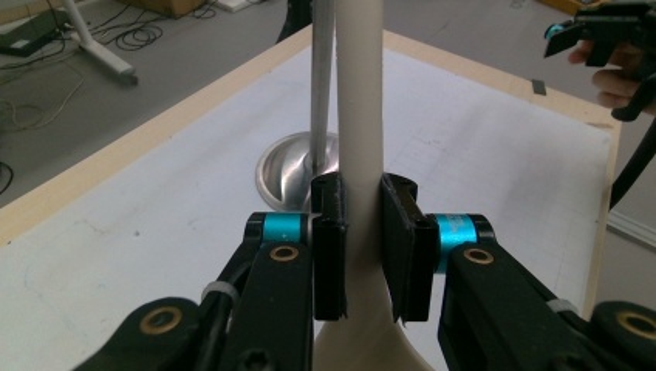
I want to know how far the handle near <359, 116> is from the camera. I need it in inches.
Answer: approx. 3.6 in
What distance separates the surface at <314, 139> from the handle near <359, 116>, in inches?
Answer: approx. 11.3 in
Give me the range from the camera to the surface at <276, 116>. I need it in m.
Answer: approx. 0.486 m
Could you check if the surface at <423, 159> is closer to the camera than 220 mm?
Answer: nope
